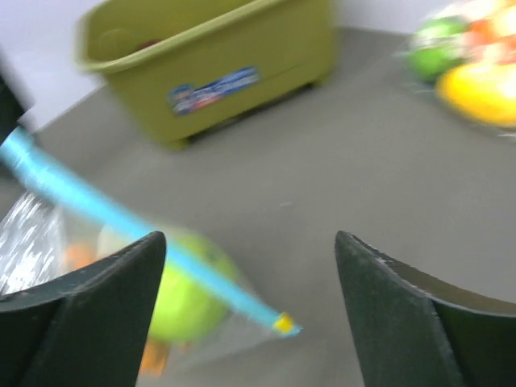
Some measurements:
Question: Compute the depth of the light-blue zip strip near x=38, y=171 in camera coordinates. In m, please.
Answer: 0.168 meters

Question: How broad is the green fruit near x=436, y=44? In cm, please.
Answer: 6.8 centimeters

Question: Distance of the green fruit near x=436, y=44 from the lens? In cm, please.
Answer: 39.6 centimeters

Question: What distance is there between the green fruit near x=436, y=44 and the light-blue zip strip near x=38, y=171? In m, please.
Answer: 0.451 meters

